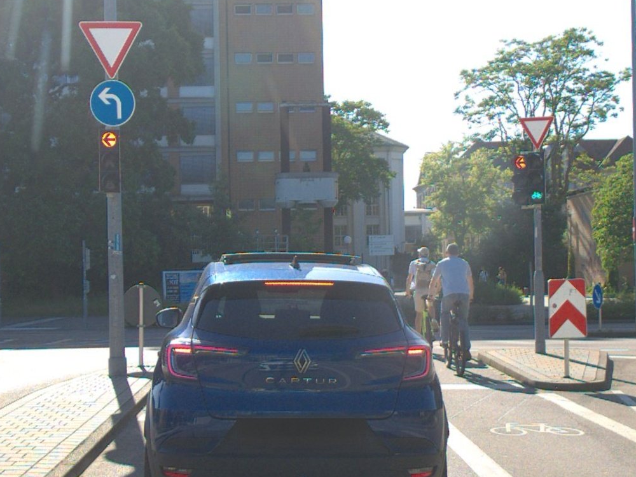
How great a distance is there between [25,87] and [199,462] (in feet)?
156

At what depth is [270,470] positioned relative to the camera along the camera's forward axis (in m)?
5.53

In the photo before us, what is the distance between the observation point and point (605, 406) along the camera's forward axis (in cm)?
1158

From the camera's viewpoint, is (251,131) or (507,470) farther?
(251,131)

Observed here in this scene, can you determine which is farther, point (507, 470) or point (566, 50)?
point (566, 50)

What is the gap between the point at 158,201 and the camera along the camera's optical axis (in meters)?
64.3

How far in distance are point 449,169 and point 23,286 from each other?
3339 cm

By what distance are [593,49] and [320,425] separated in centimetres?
6828

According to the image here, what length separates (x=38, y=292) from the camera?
5626 centimetres

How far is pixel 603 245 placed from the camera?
4873 centimetres

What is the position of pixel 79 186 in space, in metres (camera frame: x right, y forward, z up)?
(-12.67, 54.36, 2.65)

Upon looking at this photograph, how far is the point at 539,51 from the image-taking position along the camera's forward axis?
70.8 meters

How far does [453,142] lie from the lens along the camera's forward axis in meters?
72.5

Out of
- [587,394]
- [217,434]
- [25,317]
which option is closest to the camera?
[217,434]

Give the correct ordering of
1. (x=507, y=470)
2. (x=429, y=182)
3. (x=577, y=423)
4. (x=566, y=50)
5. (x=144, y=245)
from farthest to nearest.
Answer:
1. (x=429, y=182)
2. (x=566, y=50)
3. (x=144, y=245)
4. (x=577, y=423)
5. (x=507, y=470)

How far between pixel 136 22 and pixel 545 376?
23.5 feet

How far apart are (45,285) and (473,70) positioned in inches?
1226

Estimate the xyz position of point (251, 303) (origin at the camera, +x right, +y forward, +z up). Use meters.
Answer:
(-0.37, 5.77, -0.35)

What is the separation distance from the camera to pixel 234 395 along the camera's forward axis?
5.55 meters

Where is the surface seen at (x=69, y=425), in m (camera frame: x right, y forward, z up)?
(-2.25, 9.21, -1.61)

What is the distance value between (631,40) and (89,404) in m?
19.2

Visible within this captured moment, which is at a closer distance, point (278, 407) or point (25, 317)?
point (278, 407)

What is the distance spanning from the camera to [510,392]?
12.8 metres
